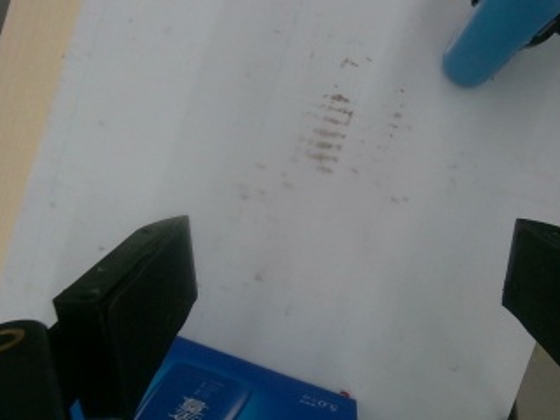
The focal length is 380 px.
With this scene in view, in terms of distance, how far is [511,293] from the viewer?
0.293 ft

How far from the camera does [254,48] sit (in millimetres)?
356

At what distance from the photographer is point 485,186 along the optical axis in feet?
1.086

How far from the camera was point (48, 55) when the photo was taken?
39.5 cm

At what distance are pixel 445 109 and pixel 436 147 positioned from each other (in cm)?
3.6

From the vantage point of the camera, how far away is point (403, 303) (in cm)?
34.3

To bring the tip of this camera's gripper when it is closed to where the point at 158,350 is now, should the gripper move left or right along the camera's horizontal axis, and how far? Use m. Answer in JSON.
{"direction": "left", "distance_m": 0.044}

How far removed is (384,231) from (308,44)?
18.6 centimetres

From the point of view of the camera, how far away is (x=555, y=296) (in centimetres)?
7.4

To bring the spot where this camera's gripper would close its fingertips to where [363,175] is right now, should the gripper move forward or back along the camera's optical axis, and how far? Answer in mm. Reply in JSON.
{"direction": "forward", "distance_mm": 232}

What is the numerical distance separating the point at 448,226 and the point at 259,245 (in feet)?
0.575

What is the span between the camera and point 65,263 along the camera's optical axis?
15.39 inches

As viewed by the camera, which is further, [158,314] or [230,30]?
[230,30]

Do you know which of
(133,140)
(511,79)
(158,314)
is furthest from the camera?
(133,140)

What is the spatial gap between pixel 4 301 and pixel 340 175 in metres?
0.358

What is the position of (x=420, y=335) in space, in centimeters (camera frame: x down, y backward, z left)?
(11.6, -34.2, -13.1)

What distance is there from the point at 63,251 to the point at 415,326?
1.140 feet

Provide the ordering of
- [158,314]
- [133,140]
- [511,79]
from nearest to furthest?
[158,314]
[511,79]
[133,140]

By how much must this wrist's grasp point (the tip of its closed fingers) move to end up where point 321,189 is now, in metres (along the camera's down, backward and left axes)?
(-0.026, -0.237, -0.019)

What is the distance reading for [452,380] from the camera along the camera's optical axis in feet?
1.119

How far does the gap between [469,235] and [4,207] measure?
0.459 metres

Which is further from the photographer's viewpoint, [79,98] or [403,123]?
[79,98]

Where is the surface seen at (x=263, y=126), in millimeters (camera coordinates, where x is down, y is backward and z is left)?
(-77, -356, 15)

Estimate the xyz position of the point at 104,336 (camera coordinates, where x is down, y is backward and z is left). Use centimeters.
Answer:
(2.1, -6.4, 2.9)

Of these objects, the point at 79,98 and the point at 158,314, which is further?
the point at 79,98

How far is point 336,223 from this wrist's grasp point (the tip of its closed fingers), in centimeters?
23.9

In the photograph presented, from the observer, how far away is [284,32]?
35.1 centimetres
